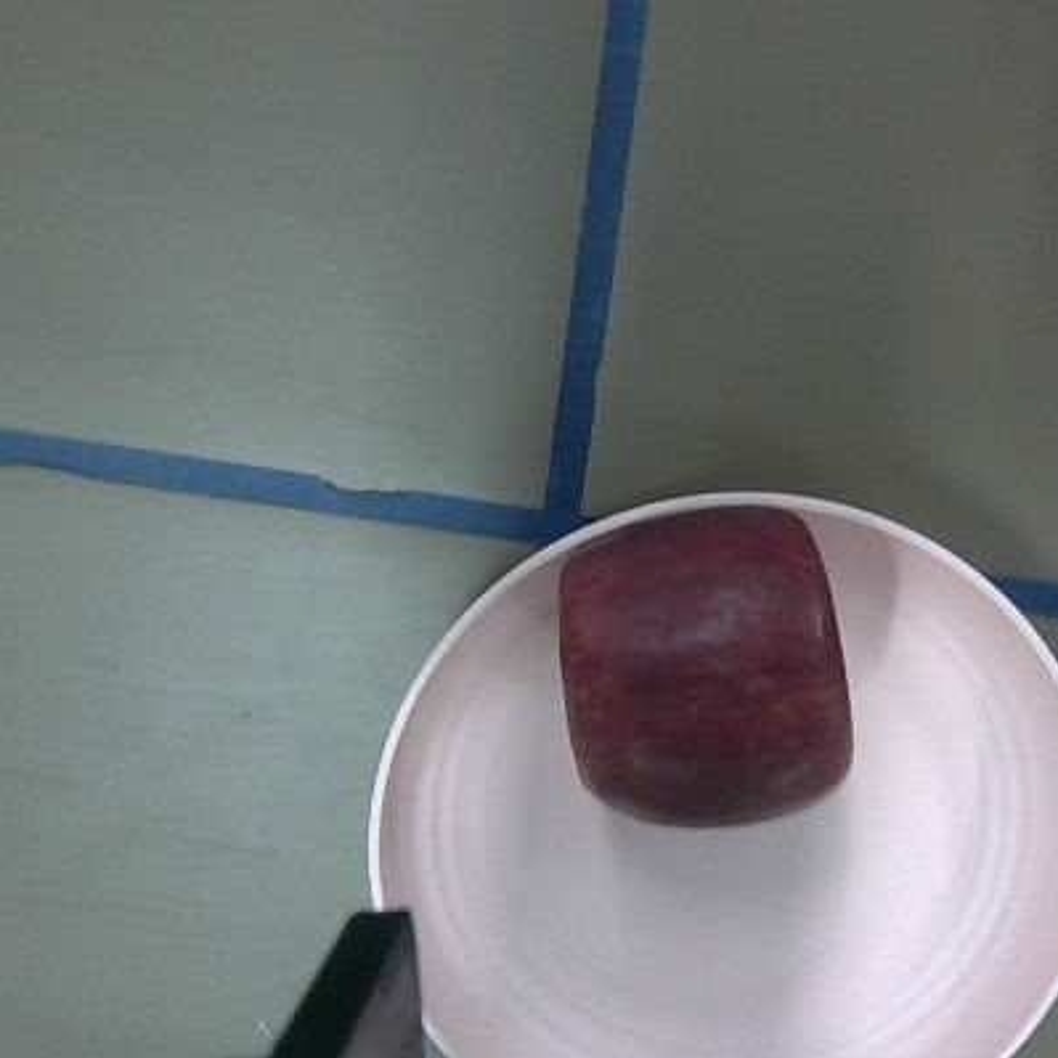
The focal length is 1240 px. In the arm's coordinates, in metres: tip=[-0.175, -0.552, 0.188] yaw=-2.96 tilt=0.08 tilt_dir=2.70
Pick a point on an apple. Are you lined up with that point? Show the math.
Apple: pixel (704, 664)
Going straight down, the gripper lands at: (728, 686)
Offset right in the image ≈ -0.005 m
Offset up in the image ≈ 0.005 m
Image right, in the arm's axes = (cos(yaw), sin(yaw)) = (cos(-2.96), sin(-2.96)) = (-0.984, -0.181)
Image up, in the arm's axes = (-sin(yaw), cos(yaw)) = (0.181, -0.984)
Move = offset right × image right + offset up × image up = -0.005 × (-0.984, -0.181) + 0.005 × (0.181, -0.984) = (0.006, -0.004) m
Target = tip + move = (-0.175, -0.552) + (0.006, -0.004) = (-0.169, -0.556) m
Length of the move = √(0.006² + (-0.004)²) = 0.007 m
Lined up (within 0.02 m)? 0.007 < 0.02, so yes
